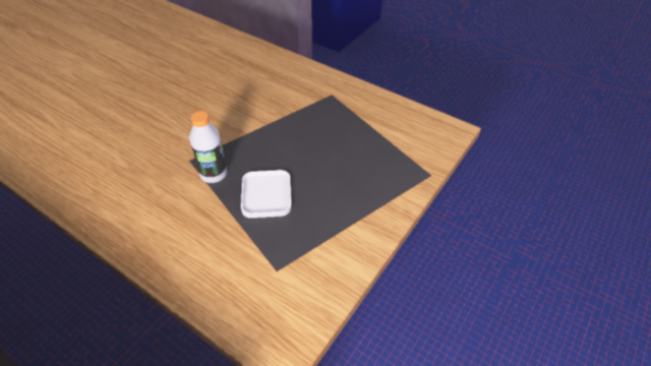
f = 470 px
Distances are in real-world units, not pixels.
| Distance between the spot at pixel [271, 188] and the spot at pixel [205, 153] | 14 centimetres |
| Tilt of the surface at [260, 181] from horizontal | 0° |
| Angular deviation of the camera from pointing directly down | 42° |
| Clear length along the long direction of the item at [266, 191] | 10 centimetres |
